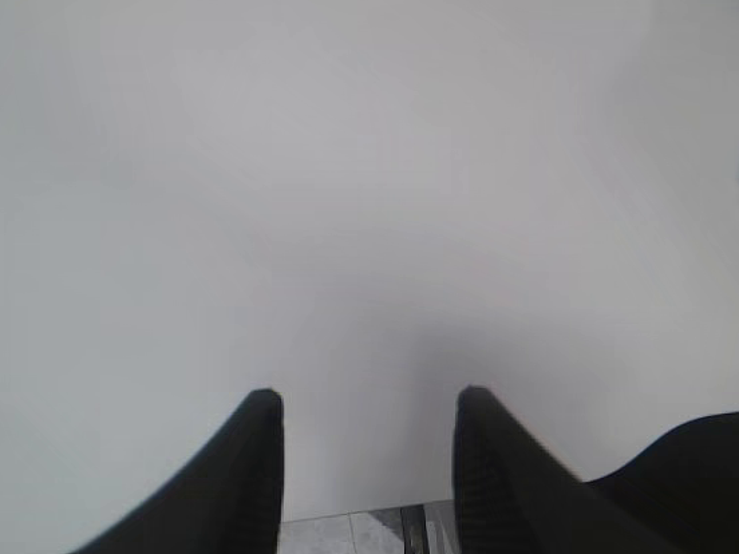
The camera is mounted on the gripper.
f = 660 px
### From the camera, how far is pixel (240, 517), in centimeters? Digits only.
8.4

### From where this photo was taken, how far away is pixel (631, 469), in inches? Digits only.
12.8

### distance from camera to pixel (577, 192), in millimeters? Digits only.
309

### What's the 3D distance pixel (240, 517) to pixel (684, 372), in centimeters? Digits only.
28.8

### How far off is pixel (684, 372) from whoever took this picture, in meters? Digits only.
0.319

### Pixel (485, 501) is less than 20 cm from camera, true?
yes

